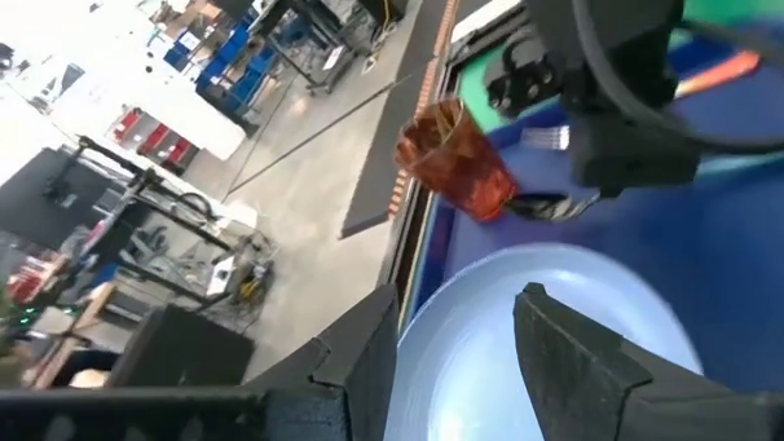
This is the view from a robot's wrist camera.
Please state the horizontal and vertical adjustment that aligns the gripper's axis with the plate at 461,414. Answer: right by 2.5 cm, down by 20.4 cm
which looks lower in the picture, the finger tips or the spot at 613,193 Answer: the finger tips
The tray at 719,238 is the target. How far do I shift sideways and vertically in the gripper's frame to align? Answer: right by 19.3 cm, down by 4.6 cm
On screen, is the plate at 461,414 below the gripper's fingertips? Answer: yes
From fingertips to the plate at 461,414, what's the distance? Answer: 26.8 cm
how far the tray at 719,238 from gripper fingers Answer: 25.9 cm
